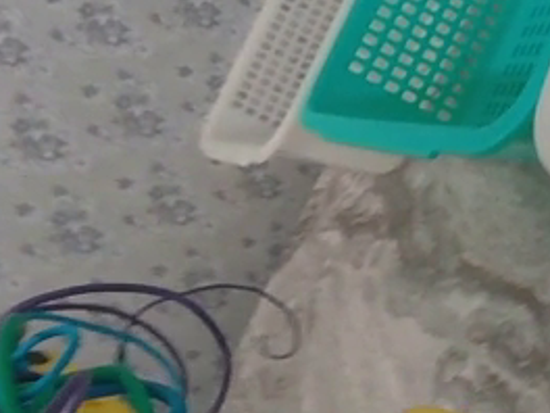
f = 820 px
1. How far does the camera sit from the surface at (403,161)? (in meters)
0.602 meters
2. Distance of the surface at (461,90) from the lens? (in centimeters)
54.1 centimeters
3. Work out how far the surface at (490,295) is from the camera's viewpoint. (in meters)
0.442 meters
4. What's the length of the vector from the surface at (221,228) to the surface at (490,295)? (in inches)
15.3 inches
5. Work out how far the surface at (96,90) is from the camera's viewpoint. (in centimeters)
74.6 centimeters
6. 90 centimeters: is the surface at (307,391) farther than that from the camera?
no
